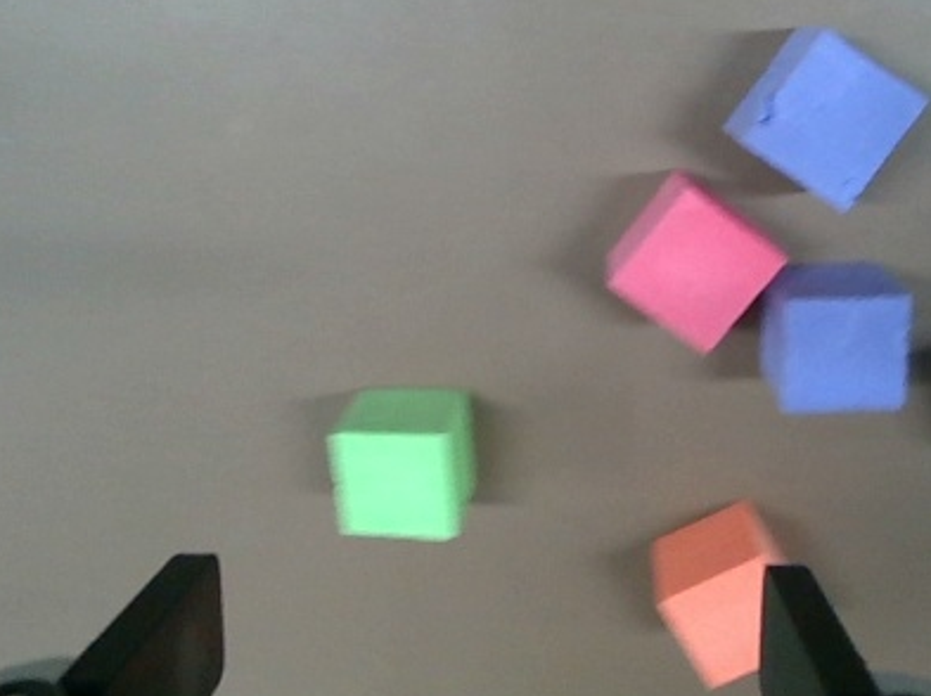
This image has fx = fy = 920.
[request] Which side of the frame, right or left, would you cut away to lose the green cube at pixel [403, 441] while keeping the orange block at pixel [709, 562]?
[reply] left
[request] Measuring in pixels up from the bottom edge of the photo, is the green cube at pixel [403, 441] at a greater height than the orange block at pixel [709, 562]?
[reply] yes
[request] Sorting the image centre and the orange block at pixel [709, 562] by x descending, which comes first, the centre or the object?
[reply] the object
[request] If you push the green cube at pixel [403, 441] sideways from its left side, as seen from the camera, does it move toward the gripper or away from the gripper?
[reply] toward the gripper
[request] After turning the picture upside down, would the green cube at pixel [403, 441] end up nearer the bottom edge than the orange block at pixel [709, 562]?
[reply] yes
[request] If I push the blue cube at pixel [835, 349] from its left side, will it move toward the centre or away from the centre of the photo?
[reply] away from the centre
